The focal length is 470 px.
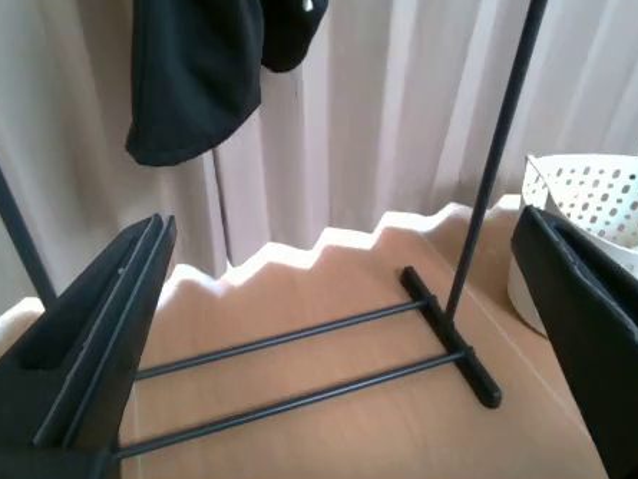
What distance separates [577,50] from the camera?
1196 mm

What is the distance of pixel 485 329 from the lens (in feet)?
3.620

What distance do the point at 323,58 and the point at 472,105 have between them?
423 millimetres

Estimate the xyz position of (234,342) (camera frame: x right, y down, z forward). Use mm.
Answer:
(-193, 233, 1060)

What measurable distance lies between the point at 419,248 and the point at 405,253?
4.6cm

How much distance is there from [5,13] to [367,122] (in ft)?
2.390

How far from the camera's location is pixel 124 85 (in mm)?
867

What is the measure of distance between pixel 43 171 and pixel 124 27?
0.331 m

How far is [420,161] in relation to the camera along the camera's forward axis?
1269 mm

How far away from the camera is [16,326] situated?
1.080m

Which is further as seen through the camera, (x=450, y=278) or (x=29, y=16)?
(x=450, y=278)

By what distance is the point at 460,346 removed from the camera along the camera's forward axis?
3.366 ft

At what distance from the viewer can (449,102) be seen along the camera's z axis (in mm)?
1158

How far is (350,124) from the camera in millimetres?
1128

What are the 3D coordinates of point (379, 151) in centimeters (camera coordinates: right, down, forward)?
(14.6, -21.7, 116.5)

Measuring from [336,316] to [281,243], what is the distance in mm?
265

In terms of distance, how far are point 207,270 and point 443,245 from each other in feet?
2.149

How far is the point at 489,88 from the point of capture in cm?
119.8

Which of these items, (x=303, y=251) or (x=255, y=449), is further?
(x=303, y=251)

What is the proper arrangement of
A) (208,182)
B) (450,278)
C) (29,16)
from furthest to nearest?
1. (450,278)
2. (208,182)
3. (29,16)

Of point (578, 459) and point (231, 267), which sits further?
point (231, 267)

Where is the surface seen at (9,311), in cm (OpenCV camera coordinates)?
(-74.3, 17.4, 110.0)

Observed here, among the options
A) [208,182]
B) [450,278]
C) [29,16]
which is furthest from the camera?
[450,278]
